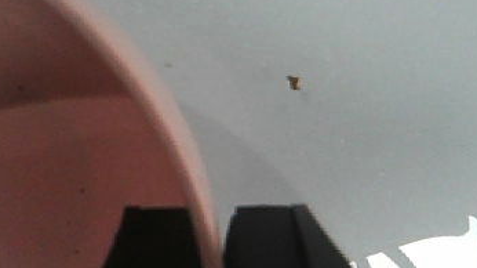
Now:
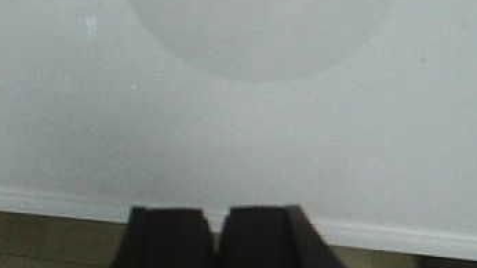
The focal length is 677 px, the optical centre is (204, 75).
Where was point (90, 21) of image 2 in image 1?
out of view
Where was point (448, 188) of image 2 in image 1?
out of view
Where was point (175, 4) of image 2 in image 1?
out of view
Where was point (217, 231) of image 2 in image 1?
out of view
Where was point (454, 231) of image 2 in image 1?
out of view
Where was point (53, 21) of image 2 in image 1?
out of view
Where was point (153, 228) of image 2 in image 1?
on the gripper
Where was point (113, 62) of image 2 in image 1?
out of view
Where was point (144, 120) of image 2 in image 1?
out of view
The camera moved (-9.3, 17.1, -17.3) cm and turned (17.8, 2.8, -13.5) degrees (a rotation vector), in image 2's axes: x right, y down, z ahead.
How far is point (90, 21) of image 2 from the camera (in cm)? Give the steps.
Same point in image 1: out of view, so can't triangulate
Depth ≈ 31.7 cm
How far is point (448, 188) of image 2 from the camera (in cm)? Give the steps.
Same point in image 1: out of view, so can't triangulate
Depth ≈ 29.3 cm
